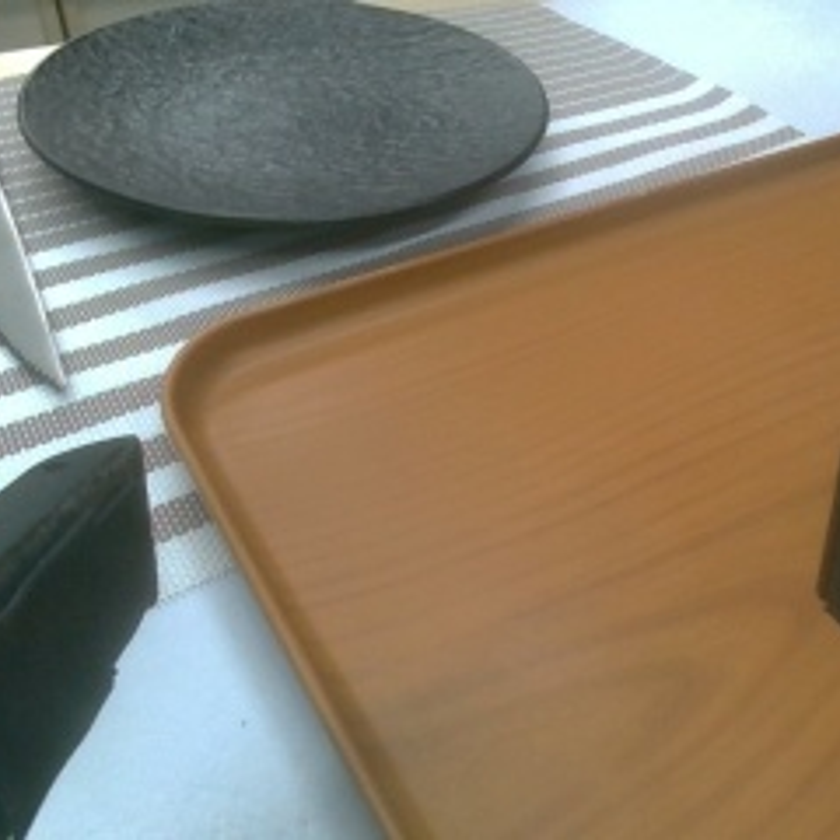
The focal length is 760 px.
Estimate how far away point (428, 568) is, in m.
0.18
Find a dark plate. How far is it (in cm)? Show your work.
Pixel: (236, 113)
Edge pixels: (22, 112), (547, 112)
Apparent span = 547 - 22 = 525 px
Actual span ≈ 20.1 cm
Distance = focal length * actual span / apparent span = 760 * 20.1 / 525 = 29.1 cm
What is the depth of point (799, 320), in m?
0.25
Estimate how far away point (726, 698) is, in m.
0.16
